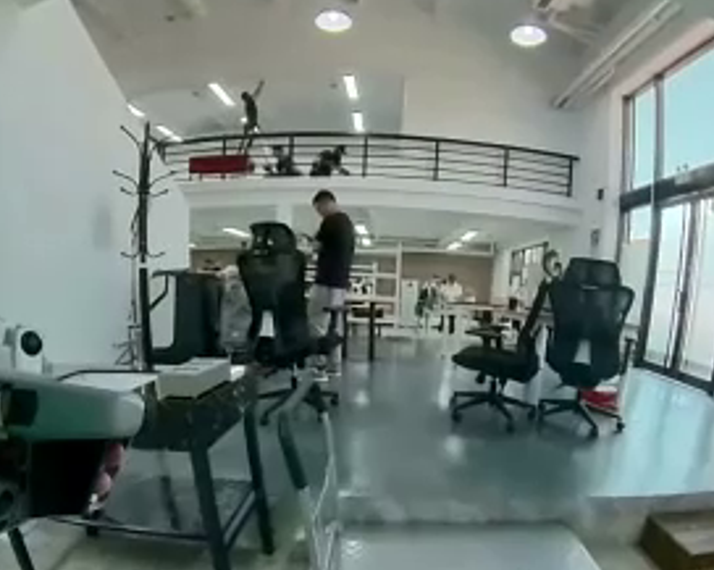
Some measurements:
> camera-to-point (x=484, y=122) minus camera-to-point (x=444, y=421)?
~4.96 m
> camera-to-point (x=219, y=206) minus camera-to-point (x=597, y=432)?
~5.48 m
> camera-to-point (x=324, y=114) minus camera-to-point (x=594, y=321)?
~5.99 m
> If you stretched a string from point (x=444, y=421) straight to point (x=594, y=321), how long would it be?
~1.16 m
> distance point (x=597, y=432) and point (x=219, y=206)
~7.27 m
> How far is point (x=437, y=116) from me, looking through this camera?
~7.55 m
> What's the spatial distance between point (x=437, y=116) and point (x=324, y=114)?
~2.19 m
